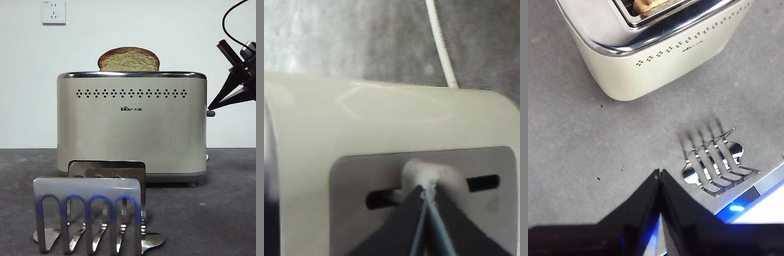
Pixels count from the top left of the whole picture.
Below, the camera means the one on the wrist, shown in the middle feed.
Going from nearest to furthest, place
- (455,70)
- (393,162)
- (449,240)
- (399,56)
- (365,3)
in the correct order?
(449,240) → (393,162) → (455,70) → (399,56) → (365,3)

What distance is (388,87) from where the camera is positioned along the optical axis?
0.183 meters

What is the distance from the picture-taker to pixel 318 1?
1.671ft

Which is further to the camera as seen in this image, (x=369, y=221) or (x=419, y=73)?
(x=419, y=73)

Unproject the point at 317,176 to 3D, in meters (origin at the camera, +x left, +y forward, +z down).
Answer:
(0.026, 0.136, 0.017)

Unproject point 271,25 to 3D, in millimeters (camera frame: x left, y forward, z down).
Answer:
(199, 653, -171)

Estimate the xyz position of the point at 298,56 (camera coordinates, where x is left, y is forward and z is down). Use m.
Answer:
(0.134, 0.566, -0.104)

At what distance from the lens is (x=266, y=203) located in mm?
130

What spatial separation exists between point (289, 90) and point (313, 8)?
40.9 centimetres

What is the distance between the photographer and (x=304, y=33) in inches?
21.58

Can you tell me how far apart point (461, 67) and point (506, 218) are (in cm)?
14.0

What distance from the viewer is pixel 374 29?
40.5 cm

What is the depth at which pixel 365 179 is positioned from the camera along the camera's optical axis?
0.146m

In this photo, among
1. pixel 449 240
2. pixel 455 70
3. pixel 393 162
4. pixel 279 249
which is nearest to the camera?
pixel 449 240

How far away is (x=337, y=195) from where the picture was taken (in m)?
0.140

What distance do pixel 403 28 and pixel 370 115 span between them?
22.4 cm

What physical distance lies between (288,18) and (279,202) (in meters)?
0.517

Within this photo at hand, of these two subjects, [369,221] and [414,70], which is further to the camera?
[414,70]

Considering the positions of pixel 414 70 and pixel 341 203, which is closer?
pixel 341 203

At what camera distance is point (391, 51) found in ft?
1.251

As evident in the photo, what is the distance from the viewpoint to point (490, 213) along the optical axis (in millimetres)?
189

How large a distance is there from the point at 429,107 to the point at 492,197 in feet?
0.185

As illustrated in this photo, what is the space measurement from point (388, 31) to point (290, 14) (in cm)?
26.2
